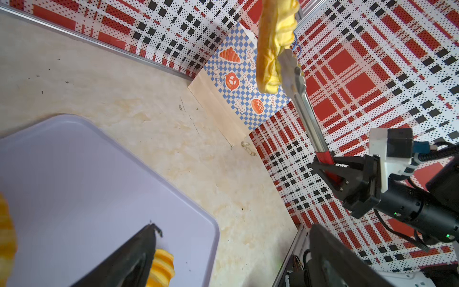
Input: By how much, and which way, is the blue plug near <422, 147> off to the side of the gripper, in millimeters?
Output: Right 268 mm.
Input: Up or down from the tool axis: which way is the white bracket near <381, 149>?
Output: Down.
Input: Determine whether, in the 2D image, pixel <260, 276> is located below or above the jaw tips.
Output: Below.
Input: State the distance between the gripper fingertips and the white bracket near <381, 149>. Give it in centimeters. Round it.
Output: 25 cm.
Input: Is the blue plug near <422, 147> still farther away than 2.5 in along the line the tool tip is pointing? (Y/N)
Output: Y.
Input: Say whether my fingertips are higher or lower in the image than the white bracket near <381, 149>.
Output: Lower.
